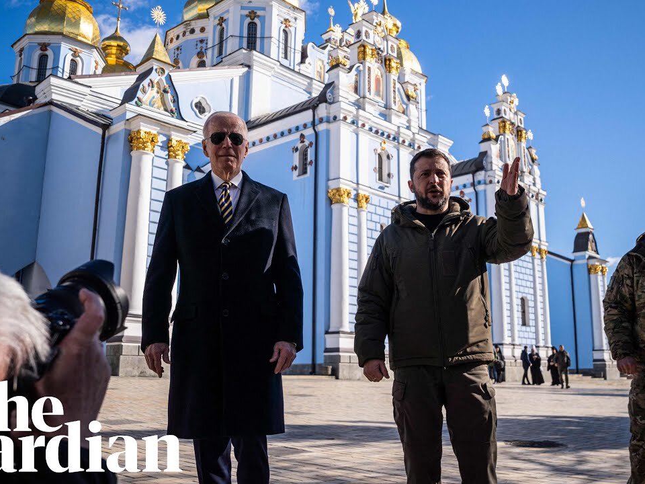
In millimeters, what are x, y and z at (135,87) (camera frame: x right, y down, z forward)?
(-4454, -3687, 15634)

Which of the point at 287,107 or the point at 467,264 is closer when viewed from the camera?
the point at 467,264

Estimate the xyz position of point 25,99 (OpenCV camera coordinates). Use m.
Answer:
(-12.03, -5.78, 26.53)

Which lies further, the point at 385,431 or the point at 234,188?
the point at 385,431

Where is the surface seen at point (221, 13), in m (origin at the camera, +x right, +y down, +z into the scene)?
(-4.39, -9.93, 28.54)

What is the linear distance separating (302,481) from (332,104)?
18.4 m

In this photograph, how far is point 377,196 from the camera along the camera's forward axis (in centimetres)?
2254

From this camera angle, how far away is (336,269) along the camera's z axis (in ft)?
67.1

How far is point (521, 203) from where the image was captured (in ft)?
10.2

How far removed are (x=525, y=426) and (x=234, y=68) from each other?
1946cm

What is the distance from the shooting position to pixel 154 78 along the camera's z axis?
15.7m

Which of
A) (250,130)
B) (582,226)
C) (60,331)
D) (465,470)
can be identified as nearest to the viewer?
(60,331)

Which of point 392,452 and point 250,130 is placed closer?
point 392,452

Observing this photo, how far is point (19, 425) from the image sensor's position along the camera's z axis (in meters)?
0.96

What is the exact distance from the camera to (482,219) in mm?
3589

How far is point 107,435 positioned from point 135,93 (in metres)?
11.0

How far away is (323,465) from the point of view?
4.86 meters

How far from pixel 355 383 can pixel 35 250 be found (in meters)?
8.92

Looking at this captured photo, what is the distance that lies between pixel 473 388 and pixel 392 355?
447 mm

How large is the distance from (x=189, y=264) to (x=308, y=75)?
26.6m

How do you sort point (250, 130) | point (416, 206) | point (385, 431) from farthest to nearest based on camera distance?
point (250, 130) → point (385, 431) → point (416, 206)

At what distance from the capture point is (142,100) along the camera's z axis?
15.4 meters

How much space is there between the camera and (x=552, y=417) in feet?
31.0
